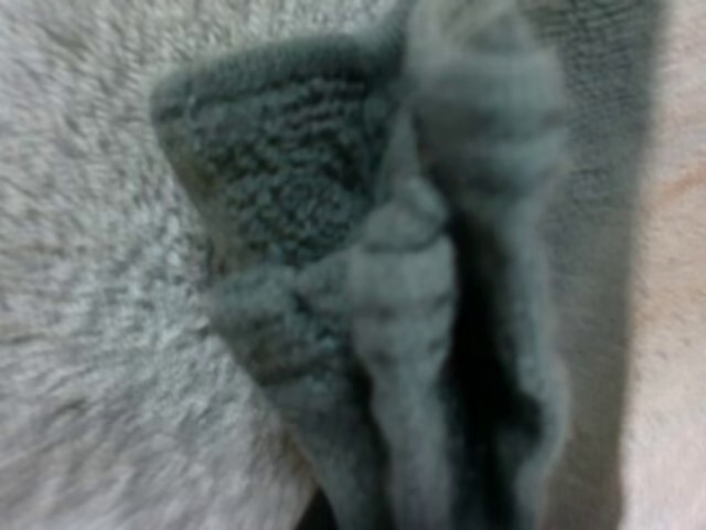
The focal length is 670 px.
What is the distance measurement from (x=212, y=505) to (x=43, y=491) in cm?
3.5

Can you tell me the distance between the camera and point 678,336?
0.26 metres

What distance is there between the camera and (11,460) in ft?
0.35

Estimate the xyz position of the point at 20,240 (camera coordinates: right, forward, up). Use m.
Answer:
(-0.050, 0.097, 0.005)

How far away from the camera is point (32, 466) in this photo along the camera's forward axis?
0.11 metres

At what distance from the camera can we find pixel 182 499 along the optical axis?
0.13 meters

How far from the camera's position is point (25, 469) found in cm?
11.0

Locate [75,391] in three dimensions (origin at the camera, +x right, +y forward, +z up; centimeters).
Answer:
(-4.8, 11.1, -1.9)

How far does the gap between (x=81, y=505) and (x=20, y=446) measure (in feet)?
0.06

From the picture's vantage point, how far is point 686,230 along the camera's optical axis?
24.0 cm

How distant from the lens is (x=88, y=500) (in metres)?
0.12

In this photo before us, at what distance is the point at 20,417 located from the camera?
10.6 centimetres

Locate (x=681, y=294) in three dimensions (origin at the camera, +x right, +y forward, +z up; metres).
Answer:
(0.117, 0.253, -0.006)

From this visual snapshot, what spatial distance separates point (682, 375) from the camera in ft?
0.92
